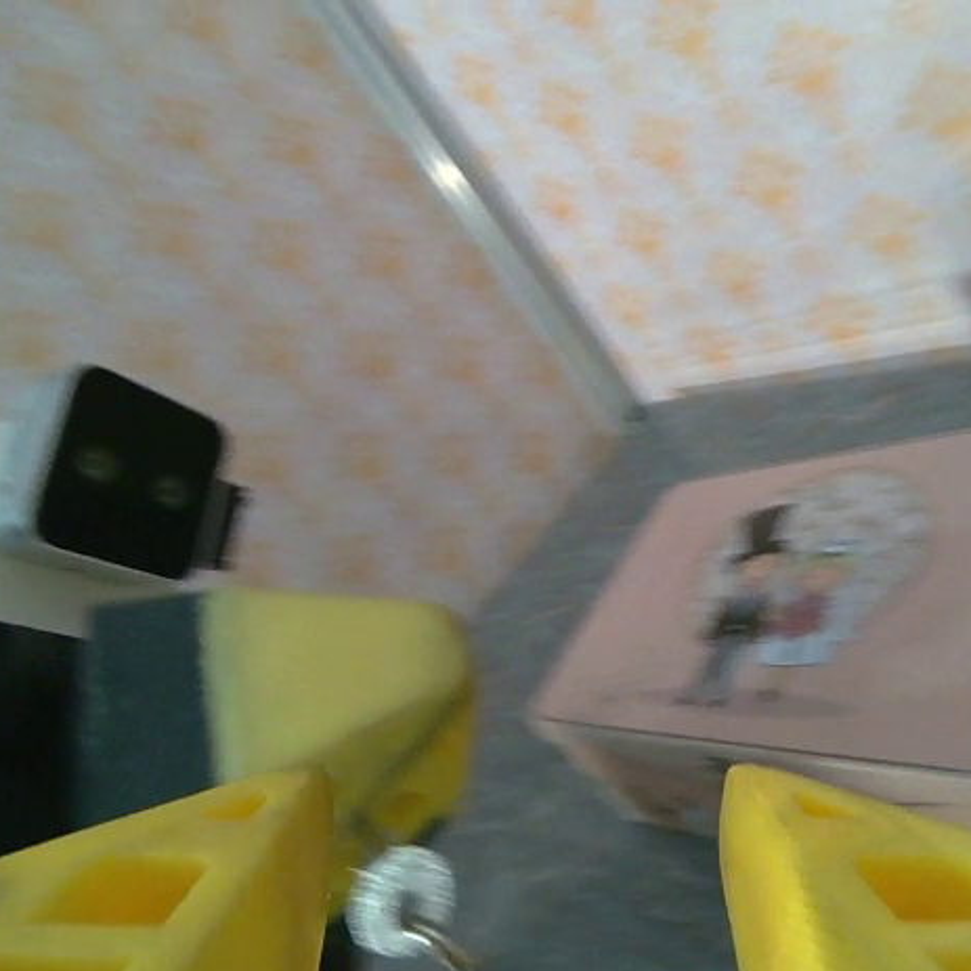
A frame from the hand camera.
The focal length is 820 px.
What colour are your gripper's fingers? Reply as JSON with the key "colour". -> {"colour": "yellow"}
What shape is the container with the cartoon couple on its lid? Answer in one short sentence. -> It is rectangular.
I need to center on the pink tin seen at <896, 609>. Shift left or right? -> right
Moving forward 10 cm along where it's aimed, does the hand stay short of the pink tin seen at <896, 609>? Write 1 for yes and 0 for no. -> 1
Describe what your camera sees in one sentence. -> Between yellow gripper fingers there is a grey surface with a pink box showing a cartoon couple, next to a yellow and dark object and a black-fronted device, with orange-patterned walls behind.
